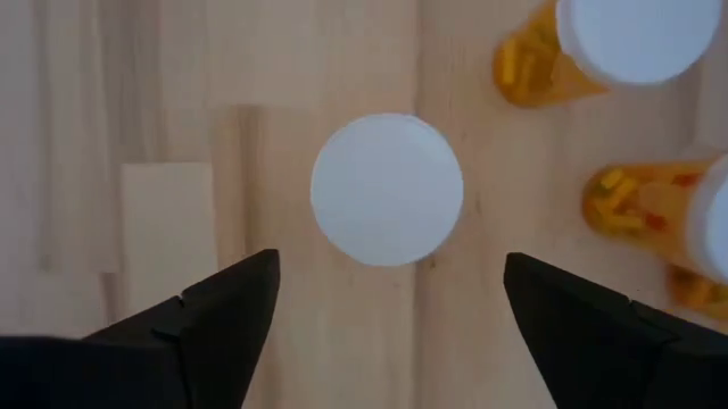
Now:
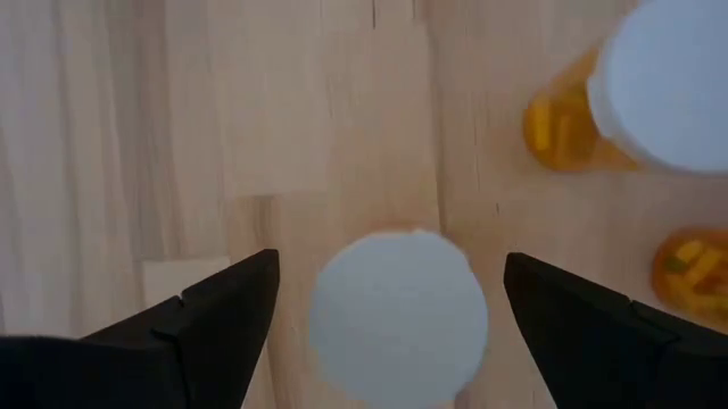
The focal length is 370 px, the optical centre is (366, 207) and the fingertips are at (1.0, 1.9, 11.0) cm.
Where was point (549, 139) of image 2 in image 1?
[515, 74]
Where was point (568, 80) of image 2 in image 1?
[534, 21]
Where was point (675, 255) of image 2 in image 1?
[600, 182]
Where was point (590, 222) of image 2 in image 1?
[539, 153]
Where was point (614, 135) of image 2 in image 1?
[573, 52]
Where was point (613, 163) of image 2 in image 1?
[567, 85]
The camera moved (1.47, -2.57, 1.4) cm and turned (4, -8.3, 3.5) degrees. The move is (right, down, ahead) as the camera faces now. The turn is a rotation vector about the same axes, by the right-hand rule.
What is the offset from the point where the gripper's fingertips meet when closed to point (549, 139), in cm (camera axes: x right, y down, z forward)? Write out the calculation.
Same point in image 1: (515, 74)
Lens distortion: small
Without the rotation = (515, 74) rotated by (-4, 8.3, -3.5) degrees = (569, 83)
Shift in y = 83 − 139 = -56 px
Pixels from centre = 83 − 207 = -124 px
Depth = (focal length × move down − pixels from centre × move ahead) ÷ shift = (370 × (-2.57) − (-124) × 1.4) ÷ (-56) = (-950.9 − (-173.6)) ÷ (-56) = -777.3 ÷ (-56) = 13.9 cm
Right of the camera = (x − centre x) × depth ÷ focal length = (549 − 366) × 13.9 ÷ 370 = 6.9 cm
Down from the camera = (y − centre y) × depth ÷ focal length = (139 − 207) × 13.9 ÷ 370 = -2.6 cm
Offset = (right, down, depth) − fingertips = (6.9, -2.6, 13.9) − (1.0, 1.9, 11.0) = (5.9, -4.5, 2.9) cm
Would the fingertips close on that exact spot? no
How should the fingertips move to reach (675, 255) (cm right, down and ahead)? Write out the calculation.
Same point in image 1: (600, 182)
Lens distortion: small
Without the rotation = (600, 182) rotated by (-4, 8.3, -3.5) degrees = (681, 189)
Shift in y = 189 − 255 = -66 px
Pixels from centre = 189 − 207 = -18 px
Depth = (focal length × move down − pixels from centre × move ahead) ÷ shift = (370 × (-2.57) − (-18) × 1.4) ÷ (-66) = (-950.9 − (-25.2)) ÷ (-66) = -925.7 ÷ (-66) = 14.0 cm
Right of the camera ≈ 11.9 cm
Down from the camera ≈ 1.8 cm
Offset = (right, down, depth) − fingertips = (11.9, 1.8, 14.0) − (1.0, 1.9, 11.0) = (10.9, -0.1, 3.0) cm
Would the fingertips close on that exact spot? no
